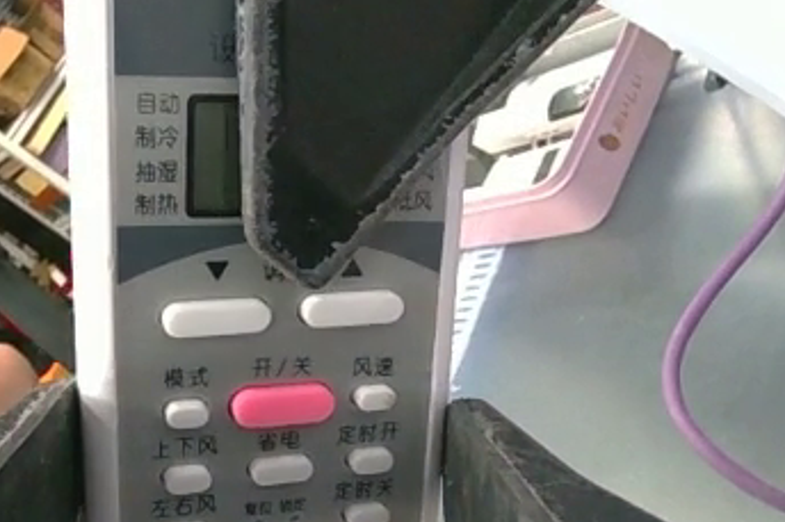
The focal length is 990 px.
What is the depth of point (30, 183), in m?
3.652
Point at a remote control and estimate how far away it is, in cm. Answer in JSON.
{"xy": [261, 384], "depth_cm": 13.5}
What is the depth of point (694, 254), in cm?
63.5
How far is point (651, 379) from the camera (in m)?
0.599
